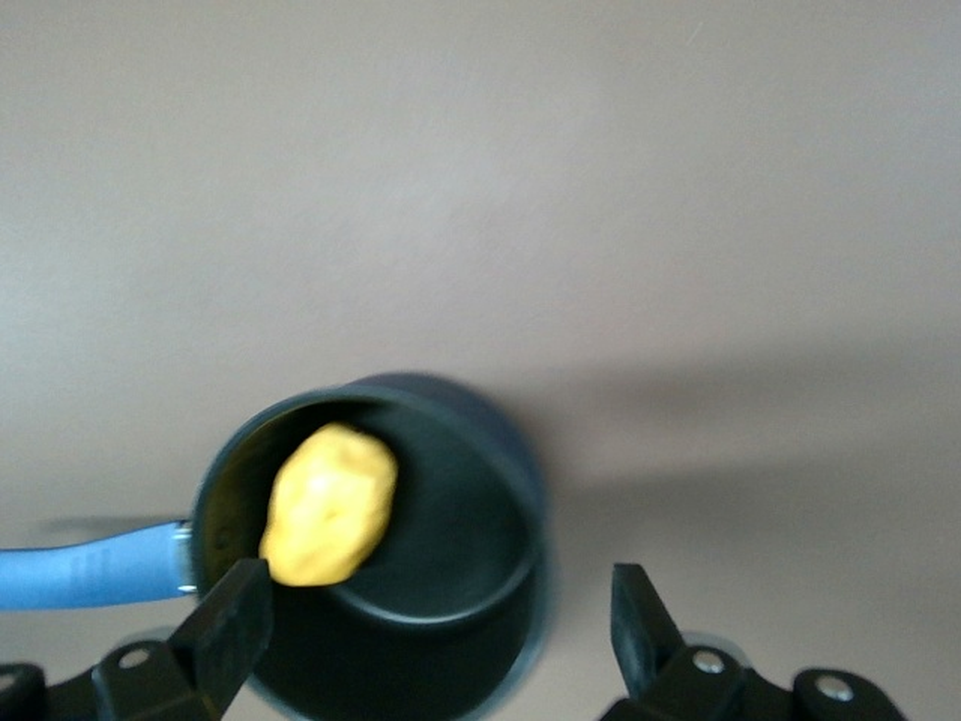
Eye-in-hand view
Q1. Not the length, the width: how wide is the yellow potato at 328,514? Reply in plain English.
A1. Around 0.058 m, I'd say.

